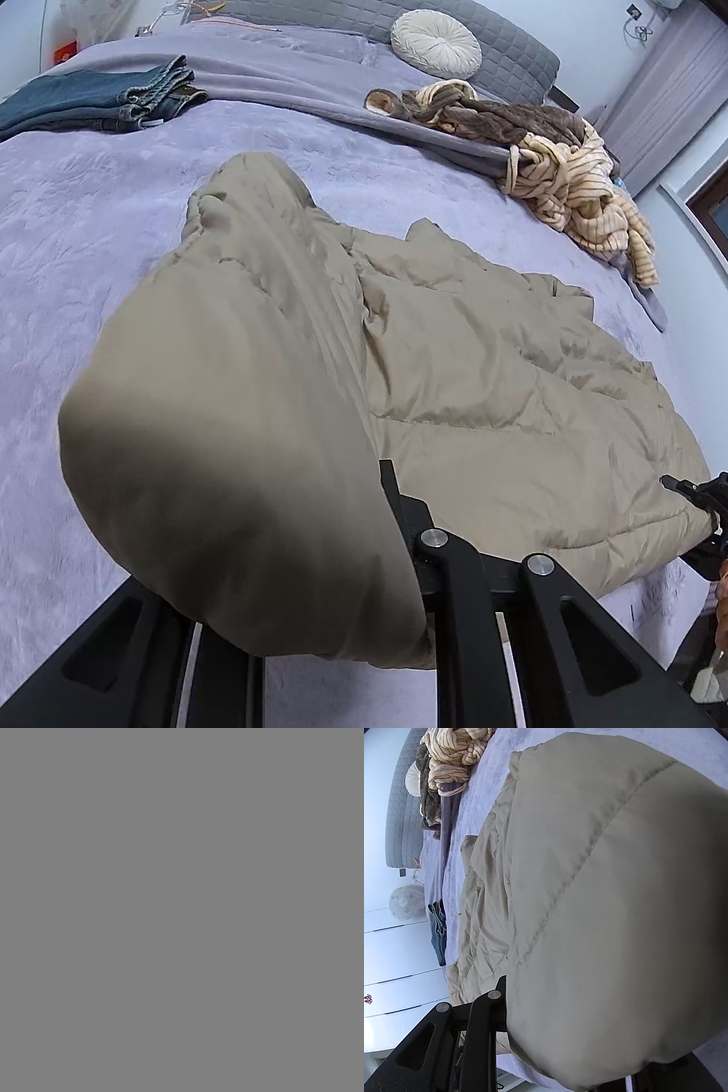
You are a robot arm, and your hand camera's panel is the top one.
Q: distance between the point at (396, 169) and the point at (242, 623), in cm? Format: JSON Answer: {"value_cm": 54.2}
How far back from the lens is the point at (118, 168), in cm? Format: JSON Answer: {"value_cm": 25.8}
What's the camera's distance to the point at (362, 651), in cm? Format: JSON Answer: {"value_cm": 5.5}
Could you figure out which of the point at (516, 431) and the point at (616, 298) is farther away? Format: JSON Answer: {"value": "point at (616, 298)"}
